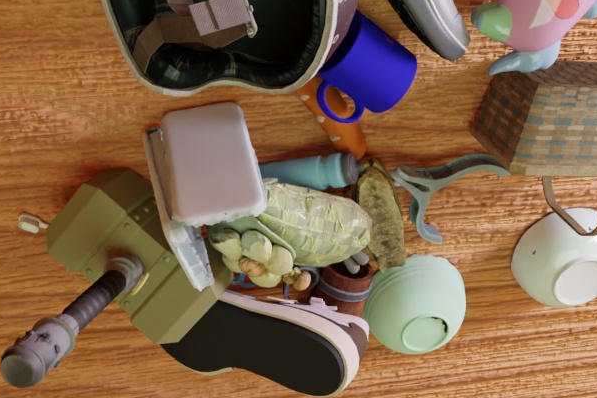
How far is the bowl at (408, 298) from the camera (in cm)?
124.5
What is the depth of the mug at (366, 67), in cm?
99.1
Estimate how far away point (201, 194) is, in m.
0.917
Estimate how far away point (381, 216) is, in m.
1.119
